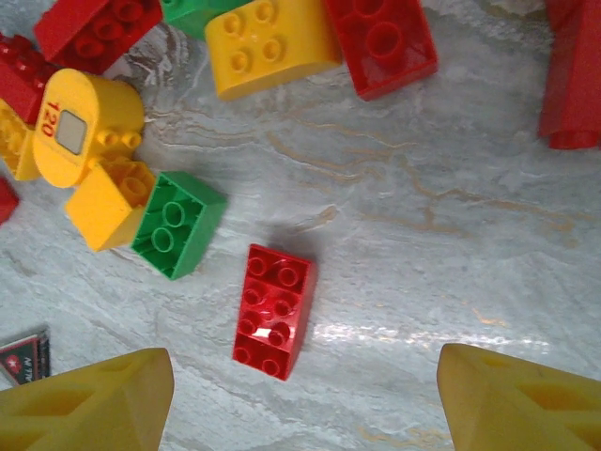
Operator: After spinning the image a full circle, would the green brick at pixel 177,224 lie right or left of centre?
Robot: Left.
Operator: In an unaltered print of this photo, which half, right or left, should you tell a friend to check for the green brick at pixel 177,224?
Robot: Left.
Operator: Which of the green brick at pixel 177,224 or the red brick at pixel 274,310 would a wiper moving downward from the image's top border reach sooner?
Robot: The green brick.
